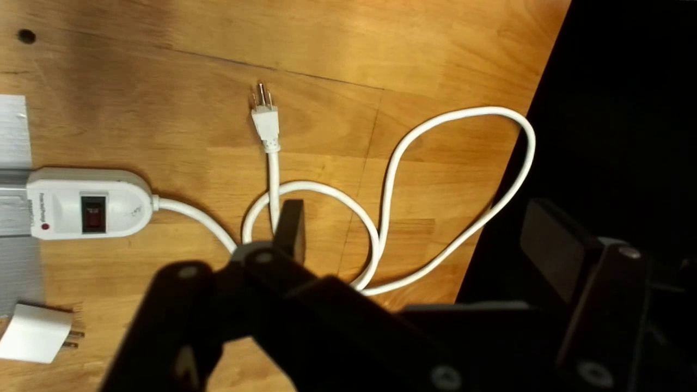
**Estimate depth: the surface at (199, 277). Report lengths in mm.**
about 99 mm

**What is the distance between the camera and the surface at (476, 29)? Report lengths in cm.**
about 43.6 cm

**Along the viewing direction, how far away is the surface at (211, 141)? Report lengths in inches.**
about 14.4 in

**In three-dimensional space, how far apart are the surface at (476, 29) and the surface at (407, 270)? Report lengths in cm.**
about 31.3 cm

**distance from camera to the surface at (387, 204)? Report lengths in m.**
about 0.476 m

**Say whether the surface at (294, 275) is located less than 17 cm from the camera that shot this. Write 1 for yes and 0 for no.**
1

